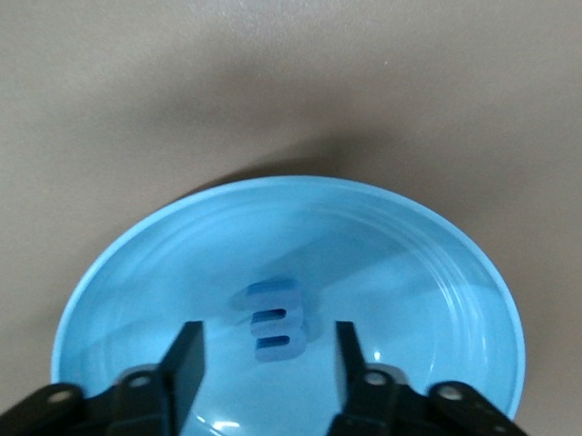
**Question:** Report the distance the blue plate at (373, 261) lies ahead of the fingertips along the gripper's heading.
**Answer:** 0.014 m

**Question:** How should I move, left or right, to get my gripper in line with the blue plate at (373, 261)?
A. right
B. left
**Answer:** A

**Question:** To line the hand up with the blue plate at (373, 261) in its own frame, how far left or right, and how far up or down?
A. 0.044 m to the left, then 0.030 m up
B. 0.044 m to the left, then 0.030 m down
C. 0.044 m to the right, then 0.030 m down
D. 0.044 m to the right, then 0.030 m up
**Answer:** D

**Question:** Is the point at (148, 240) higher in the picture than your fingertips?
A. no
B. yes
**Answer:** B

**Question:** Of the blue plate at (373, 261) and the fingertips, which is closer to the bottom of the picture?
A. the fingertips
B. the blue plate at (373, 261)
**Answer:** A

